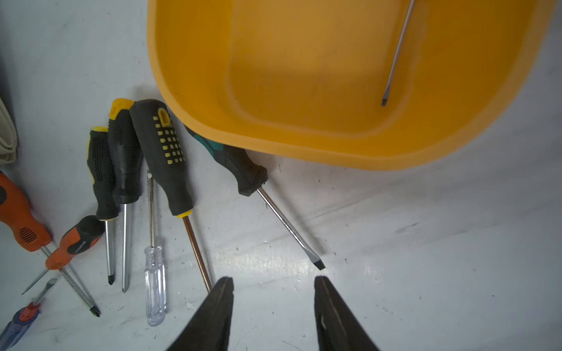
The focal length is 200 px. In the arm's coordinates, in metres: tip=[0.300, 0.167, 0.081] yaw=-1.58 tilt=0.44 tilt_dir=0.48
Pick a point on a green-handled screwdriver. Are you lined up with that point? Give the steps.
Green-handled screwdriver: at (240, 164)
Where the gripper would land: (292, 235)
Gap right in the picture ~ -0.036 m
Gap up in the picture ~ 0.055 m
Picture right, in the arm's axes = (cos(yaw), sin(yaw)) = (cos(-1.58), sin(-1.58)) = (-0.009, -1.000)
Picture up, in the arm's axes = (-sin(yaw), cos(yaw)) = (1.000, -0.009)
Move = gap right * picture right + gap up * picture up = -0.036 * (-0.009, -1.000) + 0.055 * (1.000, -0.009) = (0.055, 0.036) m
New position = tip + move = (0.300, 0.167) + (0.055, 0.036) = (0.355, 0.203) m
Length of the move = sqrt(0.055**2 + 0.036**2) = 0.066 m
Lined up (within 0.02 m)? 0.066 >= 0.02, so no
